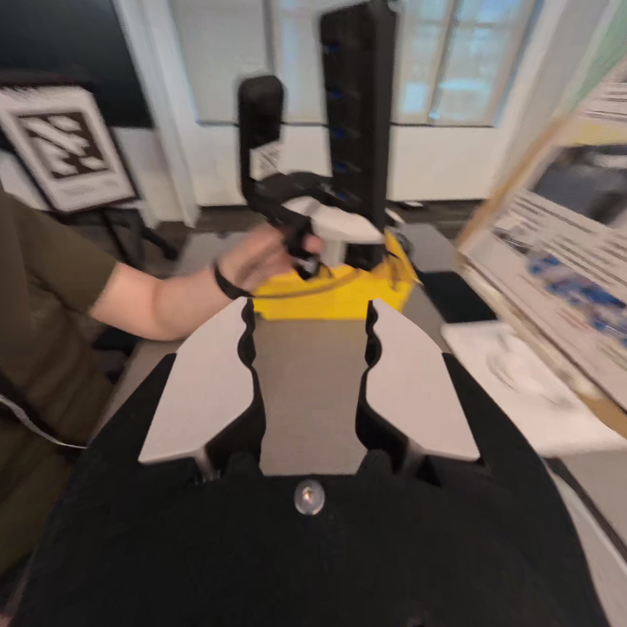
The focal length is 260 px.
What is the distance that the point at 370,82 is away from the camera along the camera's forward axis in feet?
0.510

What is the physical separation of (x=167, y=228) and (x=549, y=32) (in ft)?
12.434

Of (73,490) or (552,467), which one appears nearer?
(73,490)

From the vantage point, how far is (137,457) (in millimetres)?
60

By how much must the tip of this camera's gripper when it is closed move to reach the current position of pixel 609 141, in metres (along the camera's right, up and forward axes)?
(0.317, 0.177, 0.136)

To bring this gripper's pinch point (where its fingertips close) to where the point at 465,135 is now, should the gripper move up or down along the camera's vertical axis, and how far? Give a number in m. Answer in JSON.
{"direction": "up", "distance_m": 1.823}

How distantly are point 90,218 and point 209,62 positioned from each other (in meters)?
1.678

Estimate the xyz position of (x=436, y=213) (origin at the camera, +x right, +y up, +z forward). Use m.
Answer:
(1.358, 1.102, 2.906)

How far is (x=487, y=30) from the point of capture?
2263 millimetres

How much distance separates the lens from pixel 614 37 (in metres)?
2.125

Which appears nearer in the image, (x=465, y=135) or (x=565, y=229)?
(x=565, y=229)

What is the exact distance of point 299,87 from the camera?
2.343 m

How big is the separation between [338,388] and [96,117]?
95.5cm

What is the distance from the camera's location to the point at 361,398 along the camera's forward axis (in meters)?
0.075

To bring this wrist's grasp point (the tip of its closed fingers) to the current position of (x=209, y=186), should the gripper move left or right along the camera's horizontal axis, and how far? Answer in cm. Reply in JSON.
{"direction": "left", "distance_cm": 106.1}

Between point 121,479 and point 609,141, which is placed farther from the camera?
point 609,141

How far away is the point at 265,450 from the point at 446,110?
3.427 m

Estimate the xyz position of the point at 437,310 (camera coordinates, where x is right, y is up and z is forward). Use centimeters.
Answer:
(25.8, 0.7, 54.8)

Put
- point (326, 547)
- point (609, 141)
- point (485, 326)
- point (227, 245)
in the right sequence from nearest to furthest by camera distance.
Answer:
1. point (326, 547)
2. point (609, 141)
3. point (485, 326)
4. point (227, 245)

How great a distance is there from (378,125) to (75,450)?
0.542 metres

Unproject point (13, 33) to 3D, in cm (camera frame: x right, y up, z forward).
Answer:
(-109.0, 101.7, 95.7)

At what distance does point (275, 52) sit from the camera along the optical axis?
217.7 cm

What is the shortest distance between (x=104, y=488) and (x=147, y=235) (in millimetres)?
2050

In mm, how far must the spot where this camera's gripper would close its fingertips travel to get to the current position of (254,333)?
365

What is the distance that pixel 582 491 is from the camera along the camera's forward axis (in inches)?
12.07

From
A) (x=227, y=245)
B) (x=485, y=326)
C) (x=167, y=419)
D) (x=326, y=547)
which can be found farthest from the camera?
(x=227, y=245)

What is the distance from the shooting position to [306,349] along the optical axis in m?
0.464
